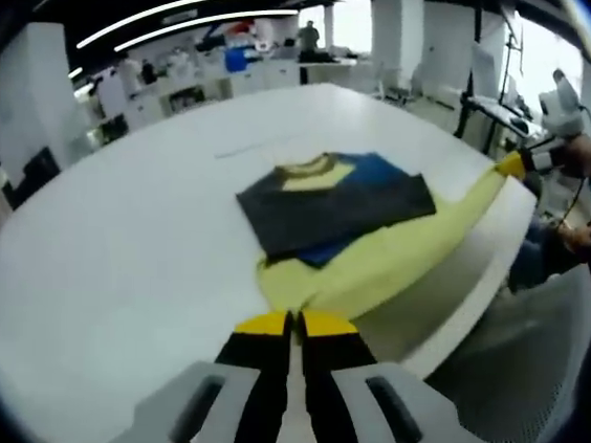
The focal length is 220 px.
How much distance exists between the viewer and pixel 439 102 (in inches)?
127.51

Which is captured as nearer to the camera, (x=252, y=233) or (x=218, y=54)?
(x=252, y=233)

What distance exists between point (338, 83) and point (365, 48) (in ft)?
9.490

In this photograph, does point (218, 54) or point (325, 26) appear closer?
point (218, 54)

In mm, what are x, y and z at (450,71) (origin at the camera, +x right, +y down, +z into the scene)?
(2916, -2773, 2681)

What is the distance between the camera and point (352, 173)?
0.424 m

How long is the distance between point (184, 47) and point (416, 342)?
7.142 m

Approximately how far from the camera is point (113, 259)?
0.974 ft

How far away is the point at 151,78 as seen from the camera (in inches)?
141.23

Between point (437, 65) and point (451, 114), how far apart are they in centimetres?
104.4

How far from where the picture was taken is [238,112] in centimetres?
76.9

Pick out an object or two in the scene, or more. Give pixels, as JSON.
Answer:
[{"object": "tabletop", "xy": [105, 285]}]

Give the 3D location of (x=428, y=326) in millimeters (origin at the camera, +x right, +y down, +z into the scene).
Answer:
(159, 127, 212)

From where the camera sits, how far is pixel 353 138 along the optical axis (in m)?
0.550

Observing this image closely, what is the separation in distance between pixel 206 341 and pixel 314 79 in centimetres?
392.0

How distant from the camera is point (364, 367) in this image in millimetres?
63

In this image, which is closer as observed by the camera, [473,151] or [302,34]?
[473,151]

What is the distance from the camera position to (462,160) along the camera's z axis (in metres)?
0.477
